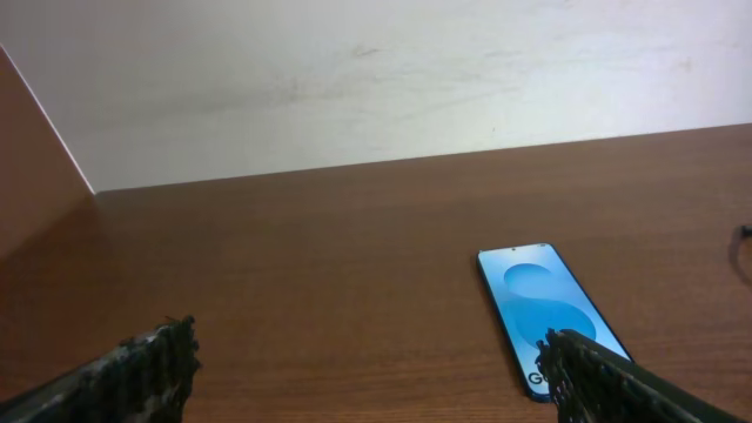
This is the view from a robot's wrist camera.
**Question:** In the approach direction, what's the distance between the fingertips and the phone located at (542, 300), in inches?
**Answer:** The phone located at (542, 300): 7.3 inches.

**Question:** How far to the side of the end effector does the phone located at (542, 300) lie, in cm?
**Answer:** That's 14.0 centimeters to the right.

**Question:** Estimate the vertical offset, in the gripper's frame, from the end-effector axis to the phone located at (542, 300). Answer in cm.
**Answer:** Move the gripper 13.5 centimeters down.

